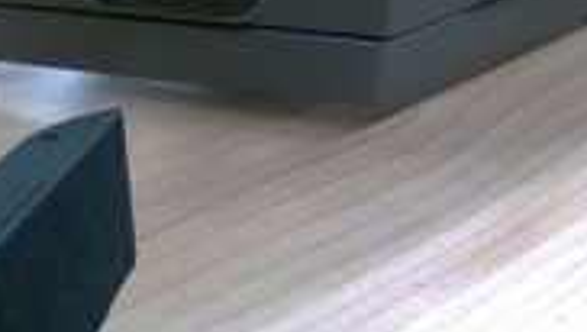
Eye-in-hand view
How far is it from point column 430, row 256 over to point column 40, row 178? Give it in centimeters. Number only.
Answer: 10.2
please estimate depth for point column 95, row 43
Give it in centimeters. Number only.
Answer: 17.9
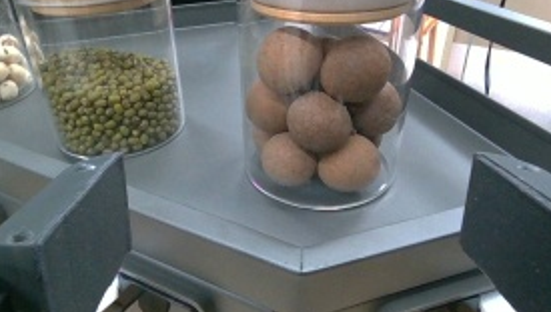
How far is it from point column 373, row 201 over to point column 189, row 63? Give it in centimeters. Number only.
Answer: 17.4
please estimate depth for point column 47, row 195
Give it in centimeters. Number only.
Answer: 7.6
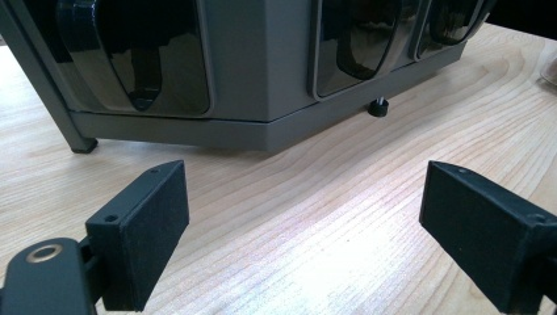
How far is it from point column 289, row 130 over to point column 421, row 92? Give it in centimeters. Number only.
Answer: 16.4
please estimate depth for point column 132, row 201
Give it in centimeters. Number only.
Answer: 7.2
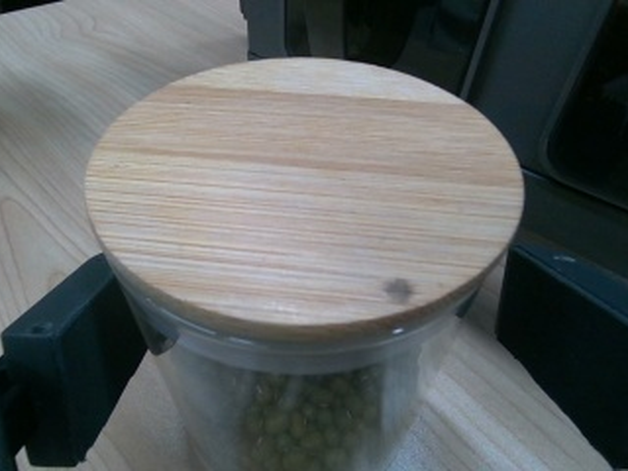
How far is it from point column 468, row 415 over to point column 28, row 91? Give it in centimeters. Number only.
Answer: 31.0
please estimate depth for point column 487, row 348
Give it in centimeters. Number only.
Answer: 14.0
